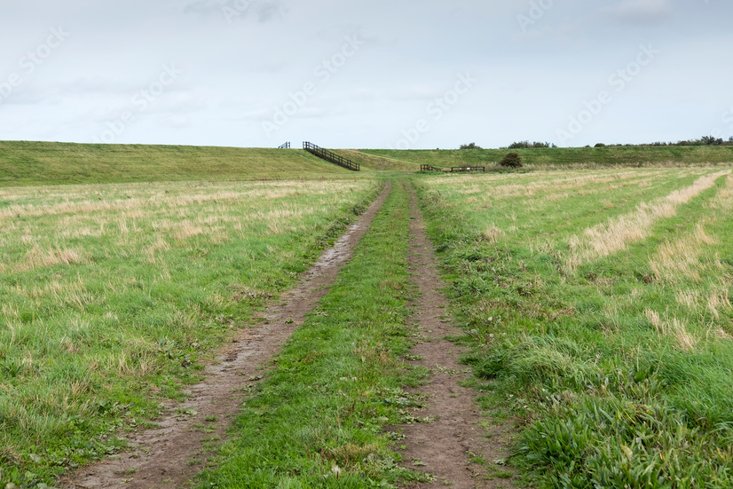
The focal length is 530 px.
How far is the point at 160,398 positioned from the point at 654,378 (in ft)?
22.9

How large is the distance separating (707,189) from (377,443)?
41.1 meters

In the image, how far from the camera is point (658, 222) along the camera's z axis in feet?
70.5

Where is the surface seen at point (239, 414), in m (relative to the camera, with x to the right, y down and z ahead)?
(-1.77, 2.36, 7.26)

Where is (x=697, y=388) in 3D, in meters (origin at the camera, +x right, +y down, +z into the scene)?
(3.99, 1.74, 6.35)

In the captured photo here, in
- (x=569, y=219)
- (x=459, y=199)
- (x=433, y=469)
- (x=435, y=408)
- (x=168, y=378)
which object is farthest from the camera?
(x=459, y=199)

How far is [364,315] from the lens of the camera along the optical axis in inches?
439

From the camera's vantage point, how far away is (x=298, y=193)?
42971 millimetres

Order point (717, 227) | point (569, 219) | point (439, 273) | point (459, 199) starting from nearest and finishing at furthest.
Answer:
point (439, 273) → point (717, 227) → point (569, 219) → point (459, 199)

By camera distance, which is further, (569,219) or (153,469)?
(569,219)

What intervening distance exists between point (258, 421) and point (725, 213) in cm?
2456

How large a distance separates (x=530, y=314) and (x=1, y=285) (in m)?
12.2

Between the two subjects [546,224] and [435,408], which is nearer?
[435,408]

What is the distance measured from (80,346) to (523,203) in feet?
88.7

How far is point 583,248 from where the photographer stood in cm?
1626

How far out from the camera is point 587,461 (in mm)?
5192

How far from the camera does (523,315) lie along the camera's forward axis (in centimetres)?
1044

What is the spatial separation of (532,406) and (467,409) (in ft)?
2.82

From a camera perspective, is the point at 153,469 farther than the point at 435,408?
No

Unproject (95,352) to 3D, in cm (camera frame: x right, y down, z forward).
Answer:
(-453, 181, 875)

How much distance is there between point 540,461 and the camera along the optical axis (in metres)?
5.72

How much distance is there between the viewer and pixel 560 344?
8438mm

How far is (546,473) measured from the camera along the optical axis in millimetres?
5486
